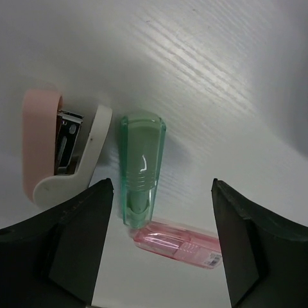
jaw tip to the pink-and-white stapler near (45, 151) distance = 2.6 inches
